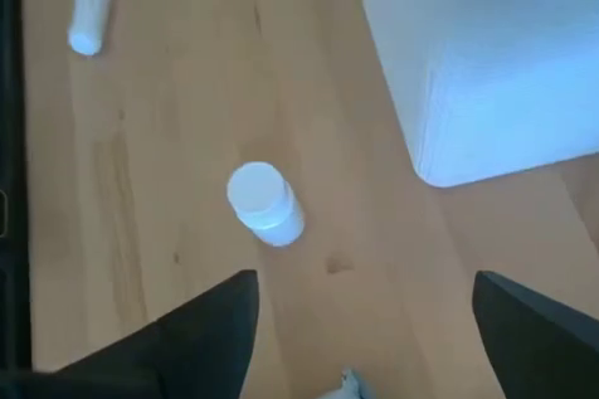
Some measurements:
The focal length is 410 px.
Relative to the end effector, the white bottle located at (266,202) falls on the left.
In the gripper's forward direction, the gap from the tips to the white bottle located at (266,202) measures 136 millimetres.
